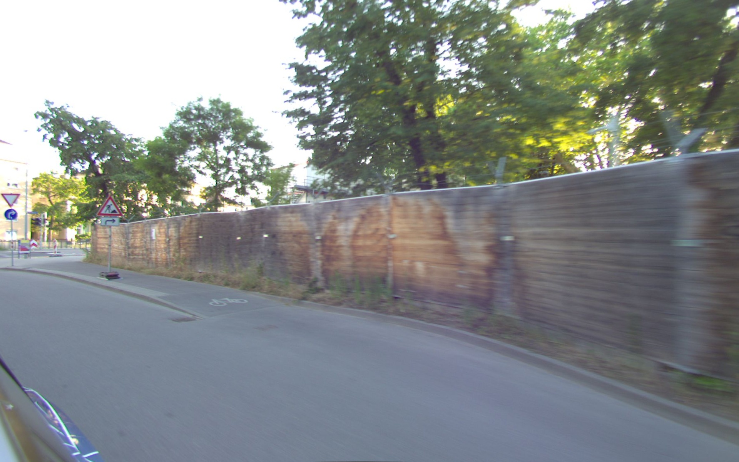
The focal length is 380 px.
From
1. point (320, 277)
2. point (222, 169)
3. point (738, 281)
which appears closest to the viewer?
point (738, 281)

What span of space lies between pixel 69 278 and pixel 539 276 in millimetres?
16551

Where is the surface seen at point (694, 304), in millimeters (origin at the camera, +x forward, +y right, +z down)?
(3650, 3146, 693)

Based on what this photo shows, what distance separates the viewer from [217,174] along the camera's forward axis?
17.1 metres

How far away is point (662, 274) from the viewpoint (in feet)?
13.0

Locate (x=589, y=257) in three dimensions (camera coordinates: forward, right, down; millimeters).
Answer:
(4779, 2805, 338)

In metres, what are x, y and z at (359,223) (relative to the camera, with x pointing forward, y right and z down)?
(8.36, -0.09, -0.14)

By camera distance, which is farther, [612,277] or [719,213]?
[612,277]

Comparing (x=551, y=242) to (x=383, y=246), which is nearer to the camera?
(x=551, y=242)

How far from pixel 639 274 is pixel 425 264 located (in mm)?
3509

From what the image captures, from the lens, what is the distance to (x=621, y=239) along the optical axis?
173 inches

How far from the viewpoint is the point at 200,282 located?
12.8 m

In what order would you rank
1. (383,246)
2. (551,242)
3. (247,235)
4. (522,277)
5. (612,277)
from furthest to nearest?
(247,235), (383,246), (522,277), (551,242), (612,277)

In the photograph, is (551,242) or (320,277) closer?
(551,242)

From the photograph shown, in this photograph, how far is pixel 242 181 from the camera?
1624 centimetres

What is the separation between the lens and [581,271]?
4.93 meters

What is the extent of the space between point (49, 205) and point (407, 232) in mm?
93972

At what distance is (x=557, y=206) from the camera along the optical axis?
5276 millimetres

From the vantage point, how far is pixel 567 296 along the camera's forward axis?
16.6 feet

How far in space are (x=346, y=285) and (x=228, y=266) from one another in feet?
18.1

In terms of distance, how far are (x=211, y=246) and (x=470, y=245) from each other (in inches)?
386

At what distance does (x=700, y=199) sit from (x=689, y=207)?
0.41ft

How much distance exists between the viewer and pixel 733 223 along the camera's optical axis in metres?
3.46
